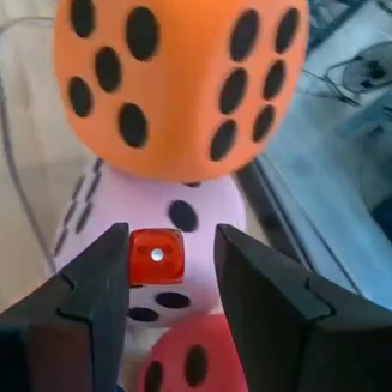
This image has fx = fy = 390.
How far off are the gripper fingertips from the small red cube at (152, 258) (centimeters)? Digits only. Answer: 1.2
